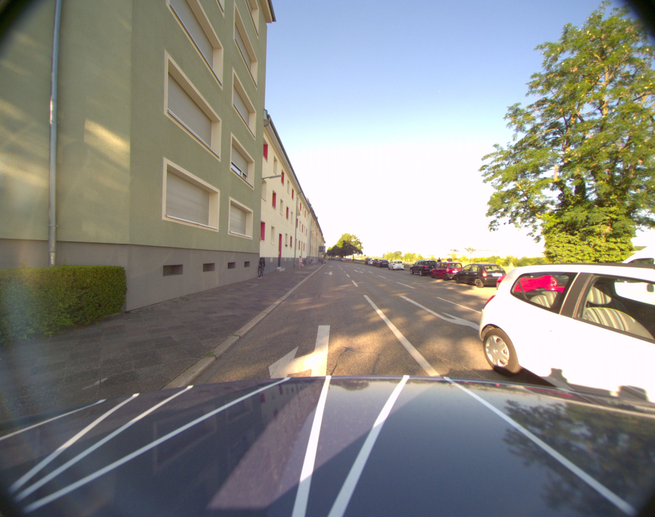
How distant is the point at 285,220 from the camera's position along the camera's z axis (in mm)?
24005

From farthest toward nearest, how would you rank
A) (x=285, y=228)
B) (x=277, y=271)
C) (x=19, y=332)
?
1. (x=285, y=228)
2. (x=277, y=271)
3. (x=19, y=332)

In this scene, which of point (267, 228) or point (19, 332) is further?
point (267, 228)

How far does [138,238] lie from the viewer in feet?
18.4

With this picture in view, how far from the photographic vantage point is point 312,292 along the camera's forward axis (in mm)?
10711

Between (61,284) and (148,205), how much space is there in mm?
2714

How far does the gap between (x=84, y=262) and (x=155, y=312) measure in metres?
1.90

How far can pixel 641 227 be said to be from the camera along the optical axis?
13.3 meters

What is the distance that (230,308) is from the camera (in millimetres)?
7171

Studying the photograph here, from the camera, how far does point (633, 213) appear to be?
13728 mm

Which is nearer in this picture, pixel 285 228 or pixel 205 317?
pixel 205 317

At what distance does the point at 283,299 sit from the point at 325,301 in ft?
5.45

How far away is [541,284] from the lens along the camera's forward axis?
2.64 m

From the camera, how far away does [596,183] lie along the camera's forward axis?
12977 mm

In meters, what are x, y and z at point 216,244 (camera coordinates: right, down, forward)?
(-4.57, -0.68, 9.40)

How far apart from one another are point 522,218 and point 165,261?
24.2 metres

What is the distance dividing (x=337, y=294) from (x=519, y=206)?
621 inches

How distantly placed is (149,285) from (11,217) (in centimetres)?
261

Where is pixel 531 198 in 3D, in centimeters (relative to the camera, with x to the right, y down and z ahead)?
(1245, -384, 1410)

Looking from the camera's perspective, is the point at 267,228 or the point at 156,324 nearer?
the point at 156,324

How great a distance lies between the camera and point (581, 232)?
14560 millimetres

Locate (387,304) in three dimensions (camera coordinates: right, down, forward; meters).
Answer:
(2.05, 1.53, 8.05)

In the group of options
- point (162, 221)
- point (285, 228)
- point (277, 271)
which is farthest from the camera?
point (285, 228)
